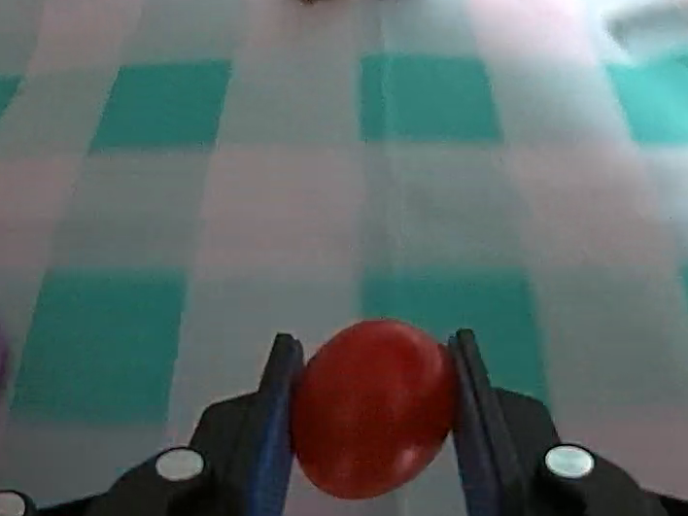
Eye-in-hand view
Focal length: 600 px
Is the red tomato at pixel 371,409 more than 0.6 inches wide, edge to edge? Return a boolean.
True

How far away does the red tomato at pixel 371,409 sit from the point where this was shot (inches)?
3.9 inches.

